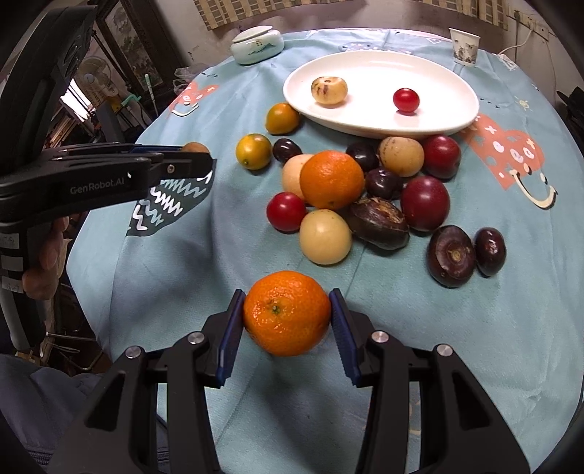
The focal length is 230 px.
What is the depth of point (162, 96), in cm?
123.0
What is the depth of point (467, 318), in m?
0.114
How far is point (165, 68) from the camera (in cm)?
104.3
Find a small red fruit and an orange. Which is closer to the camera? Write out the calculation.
Small red fruit: pixel (287, 209), depth ≈ 16.9 cm
Orange: pixel (287, 308), depth ≈ 9.7 cm
Compare the depths: 9.7 < 16.9
Answer: orange
